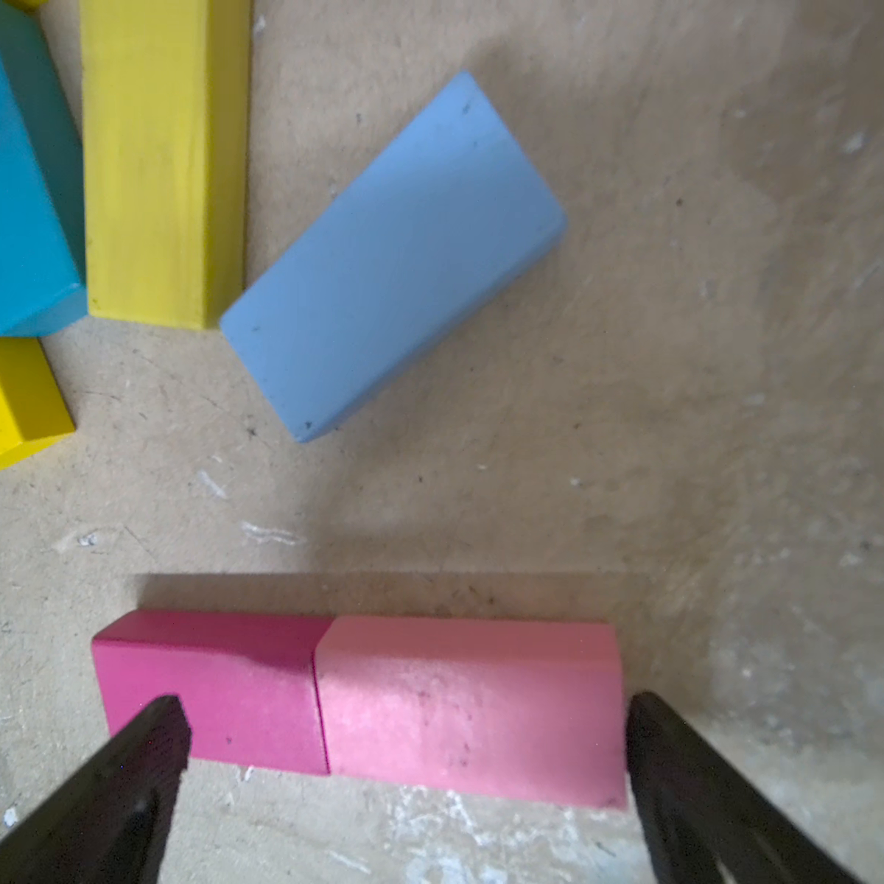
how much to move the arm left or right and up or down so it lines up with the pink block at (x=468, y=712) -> 1.3 cm to the right, 0.1 cm up
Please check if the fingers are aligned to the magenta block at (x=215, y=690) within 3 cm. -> no
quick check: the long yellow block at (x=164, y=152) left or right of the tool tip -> left
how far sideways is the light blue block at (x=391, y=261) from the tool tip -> 0.2 cm to the left
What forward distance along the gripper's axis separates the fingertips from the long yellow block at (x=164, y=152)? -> 4.6 cm
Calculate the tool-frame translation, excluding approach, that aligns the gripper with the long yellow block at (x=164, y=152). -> 4.6 cm to the left, 9.1 cm up
